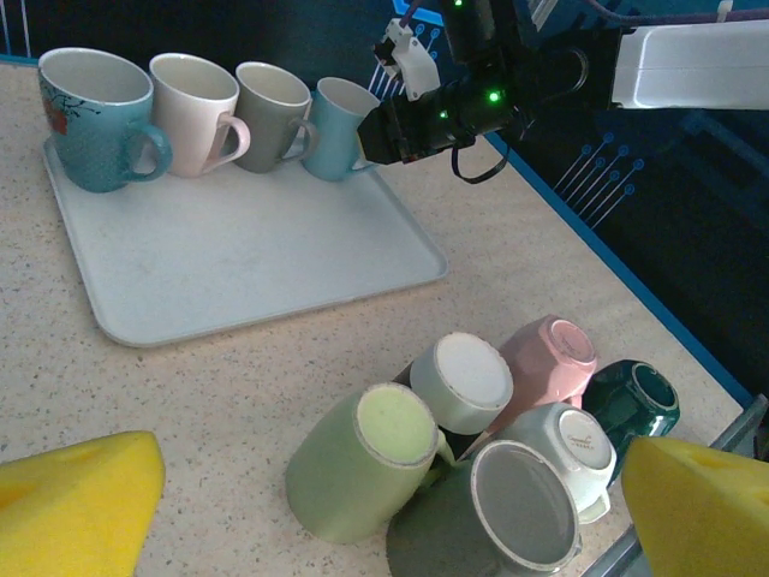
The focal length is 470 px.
Q1. Please report the offset of the green mug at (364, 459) from the fingertips as a signed x, y, z triple in cm along the camera axes x right, y up, z backward.
A1. (-1.3, -6.4, -17.4)

